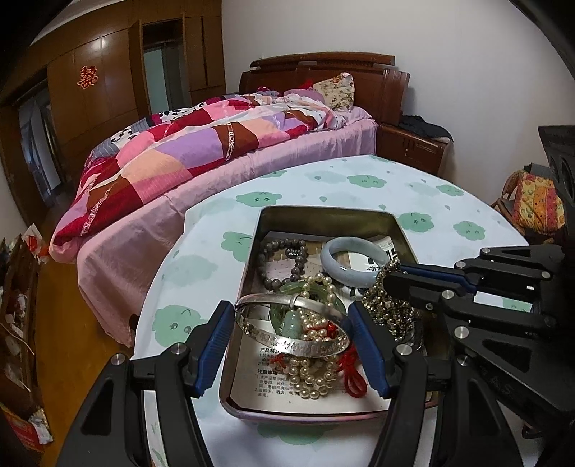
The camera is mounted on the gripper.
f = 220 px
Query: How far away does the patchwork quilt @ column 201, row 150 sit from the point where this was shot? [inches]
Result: 28.7 in
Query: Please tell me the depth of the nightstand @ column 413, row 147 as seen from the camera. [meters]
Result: 1.255 m
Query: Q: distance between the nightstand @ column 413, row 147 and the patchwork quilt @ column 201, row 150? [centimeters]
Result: 134.5 cm
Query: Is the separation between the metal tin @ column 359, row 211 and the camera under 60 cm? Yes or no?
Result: yes
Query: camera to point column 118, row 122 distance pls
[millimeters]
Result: 1826 mm
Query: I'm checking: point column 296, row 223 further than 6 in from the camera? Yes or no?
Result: yes
